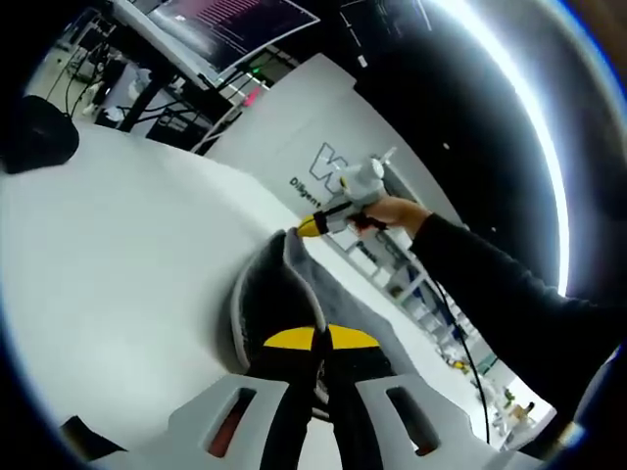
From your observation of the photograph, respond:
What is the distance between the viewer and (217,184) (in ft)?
1.24

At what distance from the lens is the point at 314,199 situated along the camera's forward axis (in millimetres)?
2795

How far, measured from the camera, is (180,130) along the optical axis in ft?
5.47

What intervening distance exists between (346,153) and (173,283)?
2.90m

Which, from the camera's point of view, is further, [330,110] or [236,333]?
[330,110]

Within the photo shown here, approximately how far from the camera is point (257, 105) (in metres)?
2.27

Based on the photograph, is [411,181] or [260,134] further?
[411,181]

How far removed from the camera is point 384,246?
305.4 cm

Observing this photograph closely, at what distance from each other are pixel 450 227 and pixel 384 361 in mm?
324

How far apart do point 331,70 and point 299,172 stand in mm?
1630

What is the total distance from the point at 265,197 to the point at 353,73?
8.997ft

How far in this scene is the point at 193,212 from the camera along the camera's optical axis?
0.20m

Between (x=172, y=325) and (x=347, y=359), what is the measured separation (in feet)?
0.29

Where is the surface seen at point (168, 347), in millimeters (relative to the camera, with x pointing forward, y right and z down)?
(71, -72, 55)

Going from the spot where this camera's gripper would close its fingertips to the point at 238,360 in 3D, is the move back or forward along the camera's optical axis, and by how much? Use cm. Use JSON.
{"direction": "back", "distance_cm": 2.3}

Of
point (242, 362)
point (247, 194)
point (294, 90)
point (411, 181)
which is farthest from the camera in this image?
point (411, 181)

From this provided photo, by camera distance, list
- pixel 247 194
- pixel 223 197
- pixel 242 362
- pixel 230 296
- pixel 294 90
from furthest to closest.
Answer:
pixel 294 90 → pixel 247 194 → pixel 223 197 → pixel 230 296 → pixel 242 362

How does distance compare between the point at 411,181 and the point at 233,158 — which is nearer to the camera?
the point at 233,158

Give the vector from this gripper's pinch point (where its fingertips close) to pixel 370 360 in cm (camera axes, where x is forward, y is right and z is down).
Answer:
(-5.1, 2.5, 0.3)

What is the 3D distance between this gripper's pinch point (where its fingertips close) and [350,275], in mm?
739

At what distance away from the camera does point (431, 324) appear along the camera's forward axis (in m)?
2.96

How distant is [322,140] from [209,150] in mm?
1541

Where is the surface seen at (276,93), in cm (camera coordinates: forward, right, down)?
(226.9, -53.3, -186.6)

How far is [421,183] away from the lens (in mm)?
2944

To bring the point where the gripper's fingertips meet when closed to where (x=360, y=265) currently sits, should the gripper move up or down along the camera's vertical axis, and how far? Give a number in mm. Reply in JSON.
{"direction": "down", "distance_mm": 365}

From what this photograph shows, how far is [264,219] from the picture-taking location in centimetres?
45.0

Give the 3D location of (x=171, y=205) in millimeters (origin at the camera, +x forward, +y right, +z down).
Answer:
(174, -148, -30)
